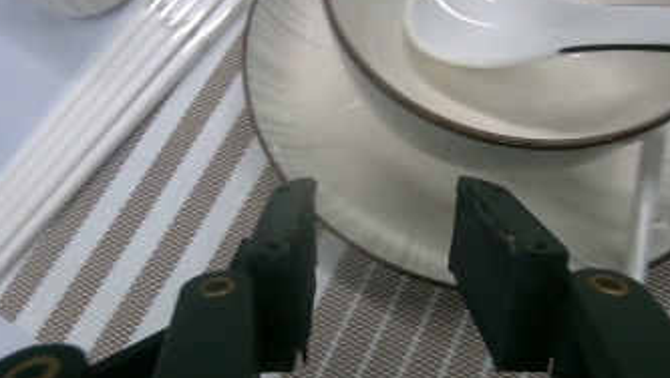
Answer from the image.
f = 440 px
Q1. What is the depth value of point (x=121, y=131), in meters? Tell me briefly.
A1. From the viewpoint of this photo, point (x=121, y=131) is 0.190 m away.

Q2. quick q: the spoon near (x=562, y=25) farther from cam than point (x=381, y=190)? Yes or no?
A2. No.

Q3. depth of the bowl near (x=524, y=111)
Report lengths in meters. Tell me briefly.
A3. The estimated depth of the bowl near (x=524, y=111) from the camera is 0.157 m.

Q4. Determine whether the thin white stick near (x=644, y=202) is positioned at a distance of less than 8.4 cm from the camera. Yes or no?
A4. No.

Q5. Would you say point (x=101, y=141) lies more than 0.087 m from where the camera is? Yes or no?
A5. Yes.

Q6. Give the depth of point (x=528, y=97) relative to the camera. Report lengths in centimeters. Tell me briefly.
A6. Point (x=528, y=97) lies at roughly 15.9 cm from the camera.

